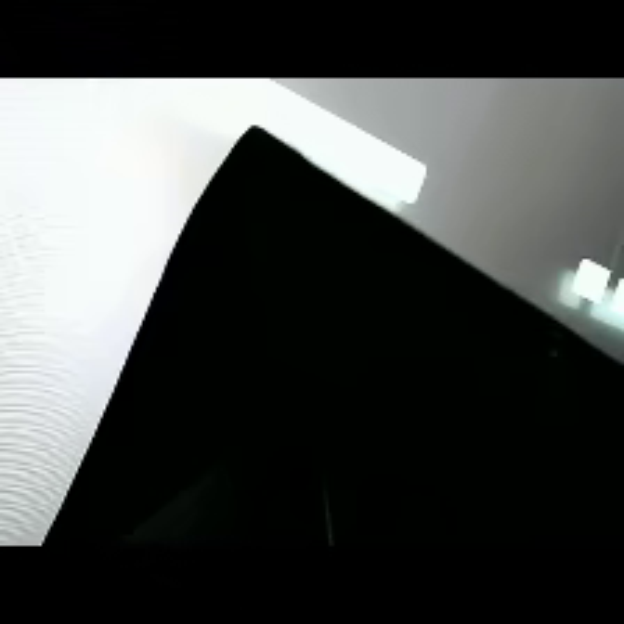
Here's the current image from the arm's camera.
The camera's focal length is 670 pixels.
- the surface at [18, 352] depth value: 0.217 m.
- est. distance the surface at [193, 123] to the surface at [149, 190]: 0.028 m.
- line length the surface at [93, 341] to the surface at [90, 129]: 0.070 m.
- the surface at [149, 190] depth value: 0.226 m.
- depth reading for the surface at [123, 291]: 0.227 m.
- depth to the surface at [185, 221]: 0.234 m.
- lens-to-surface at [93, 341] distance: 0.226 m.
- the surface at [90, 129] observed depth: 0.217 m.
